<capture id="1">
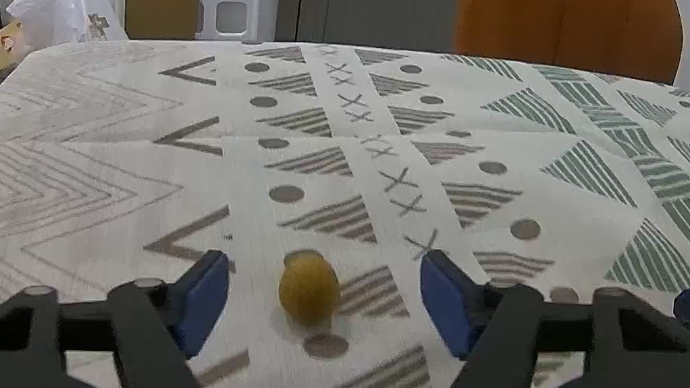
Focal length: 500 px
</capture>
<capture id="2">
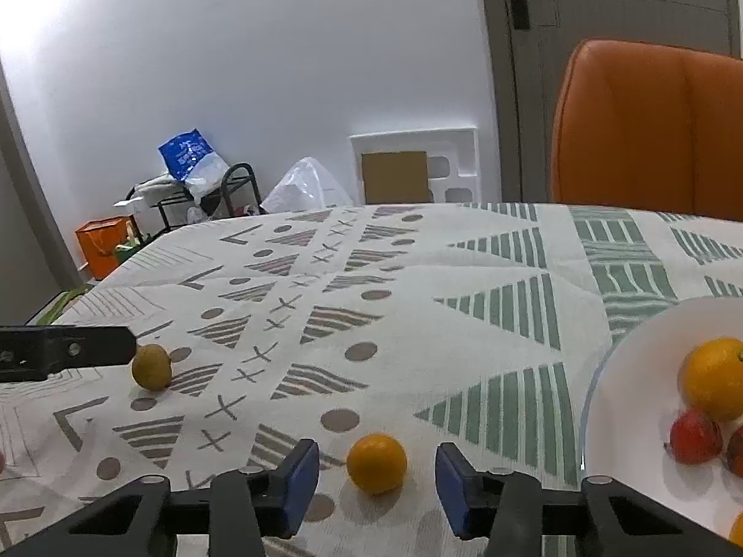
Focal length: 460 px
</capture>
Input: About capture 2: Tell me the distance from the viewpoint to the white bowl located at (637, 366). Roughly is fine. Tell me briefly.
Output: About 7 in.
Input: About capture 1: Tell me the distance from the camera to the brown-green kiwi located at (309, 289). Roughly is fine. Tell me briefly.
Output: 8 in from the camera.
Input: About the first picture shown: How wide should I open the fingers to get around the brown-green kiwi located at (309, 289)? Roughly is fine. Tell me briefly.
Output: roughly 1 in
